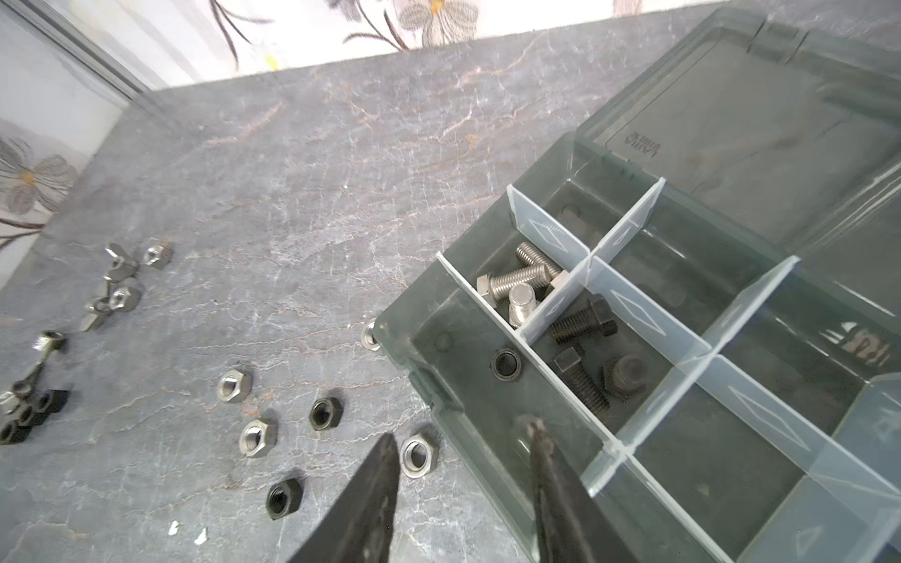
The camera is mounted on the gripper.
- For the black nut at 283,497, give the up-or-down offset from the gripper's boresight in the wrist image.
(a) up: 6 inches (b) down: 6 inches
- (b) down: 6 inches
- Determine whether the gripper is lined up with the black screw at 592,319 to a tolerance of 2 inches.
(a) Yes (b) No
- (b) No
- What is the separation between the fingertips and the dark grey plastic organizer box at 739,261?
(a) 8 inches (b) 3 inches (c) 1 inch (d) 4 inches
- (a) 8 inches
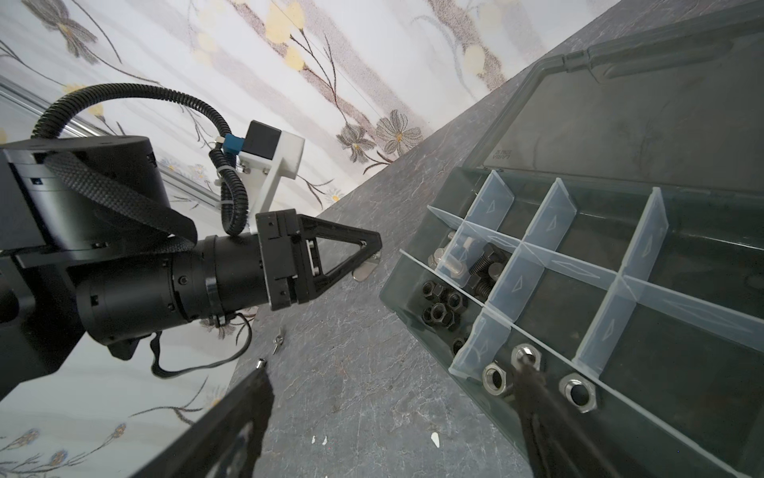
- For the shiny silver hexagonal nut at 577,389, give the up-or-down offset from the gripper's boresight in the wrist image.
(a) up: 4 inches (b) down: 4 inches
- (b) down: 4 inches
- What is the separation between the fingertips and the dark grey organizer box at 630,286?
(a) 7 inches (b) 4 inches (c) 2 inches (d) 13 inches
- (a) 7 inches
